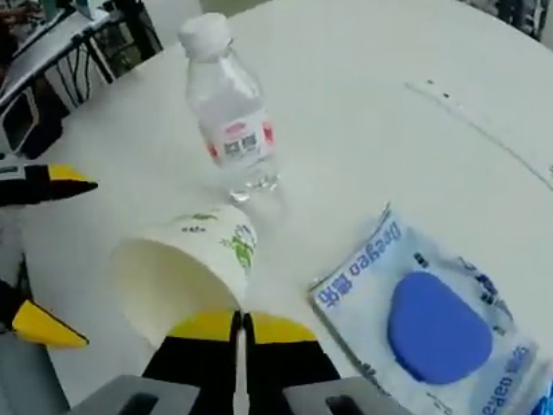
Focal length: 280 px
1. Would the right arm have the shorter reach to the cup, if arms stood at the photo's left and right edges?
No.
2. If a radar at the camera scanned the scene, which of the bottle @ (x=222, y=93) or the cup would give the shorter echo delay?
The cup.
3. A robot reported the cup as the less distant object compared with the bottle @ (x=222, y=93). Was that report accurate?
Yes.
